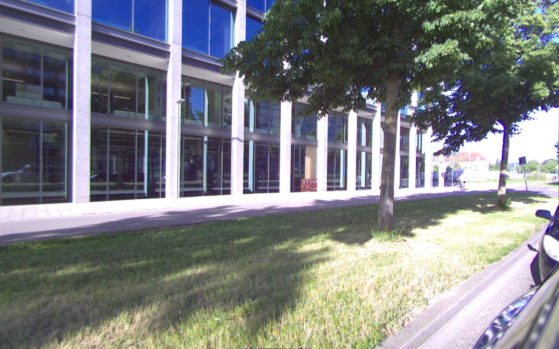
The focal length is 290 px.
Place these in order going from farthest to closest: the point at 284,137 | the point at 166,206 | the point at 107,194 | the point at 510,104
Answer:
1. the point at 284,137
2. the point at 107,194
3. the point at 510,104
4. the point at 166,206

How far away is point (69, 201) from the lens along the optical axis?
11.5 m

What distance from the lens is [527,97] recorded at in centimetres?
1211

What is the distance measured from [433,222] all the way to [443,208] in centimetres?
425

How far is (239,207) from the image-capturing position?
11387mm

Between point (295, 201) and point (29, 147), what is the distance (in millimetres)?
11637

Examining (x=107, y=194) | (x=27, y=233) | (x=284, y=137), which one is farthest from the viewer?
(x=284, y=137)

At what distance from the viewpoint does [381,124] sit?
32443mm

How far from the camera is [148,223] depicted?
25.8 feet

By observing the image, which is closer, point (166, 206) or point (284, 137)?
point (166, 206)

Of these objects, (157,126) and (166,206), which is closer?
(166,206)

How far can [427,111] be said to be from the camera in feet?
44.9

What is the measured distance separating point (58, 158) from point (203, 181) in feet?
22.8

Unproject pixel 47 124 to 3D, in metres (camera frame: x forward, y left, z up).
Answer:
(12.42, 9.80, 1.92)

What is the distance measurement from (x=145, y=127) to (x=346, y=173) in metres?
19.6

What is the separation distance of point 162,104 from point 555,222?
1586cm

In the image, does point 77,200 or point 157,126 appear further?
point 157,126

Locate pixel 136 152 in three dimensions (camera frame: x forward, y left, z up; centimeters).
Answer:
(1479, 711, 92)

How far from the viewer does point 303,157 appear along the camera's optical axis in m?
22.8

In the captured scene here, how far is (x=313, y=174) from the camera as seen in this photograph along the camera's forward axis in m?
23.4

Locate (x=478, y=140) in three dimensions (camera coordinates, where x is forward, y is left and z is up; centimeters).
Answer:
(1529, -1074, 156)

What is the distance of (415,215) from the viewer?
984 cm

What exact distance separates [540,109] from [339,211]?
10.3 meters
